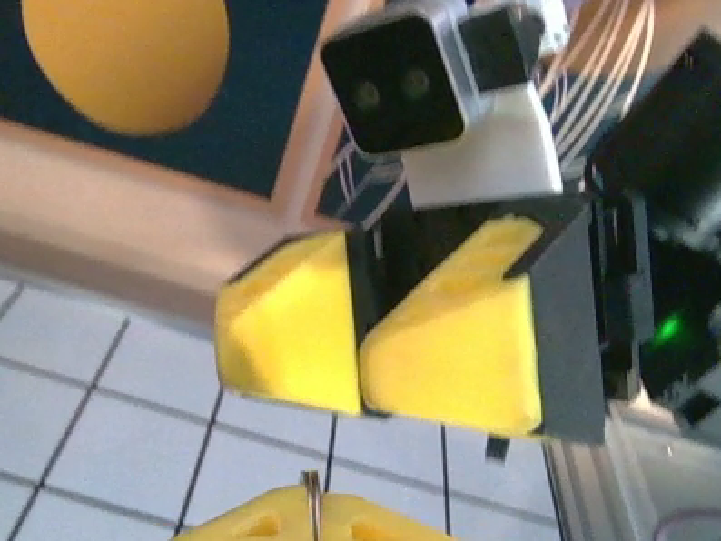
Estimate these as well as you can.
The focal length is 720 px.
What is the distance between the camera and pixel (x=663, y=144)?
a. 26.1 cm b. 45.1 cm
a
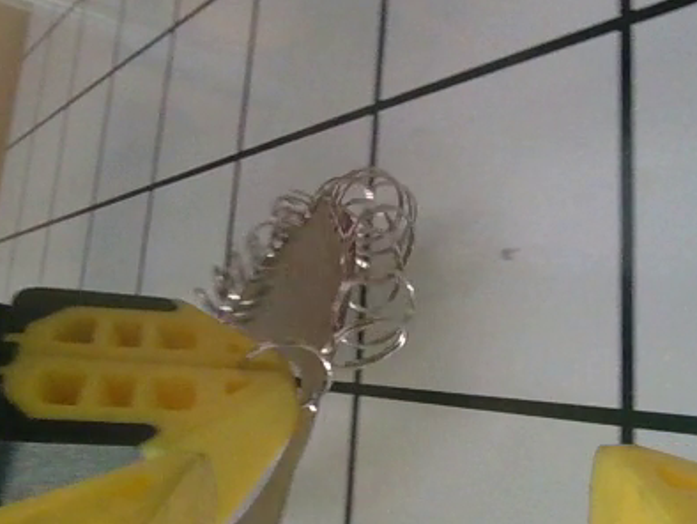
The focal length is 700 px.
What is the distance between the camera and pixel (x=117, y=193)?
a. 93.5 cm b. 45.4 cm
b
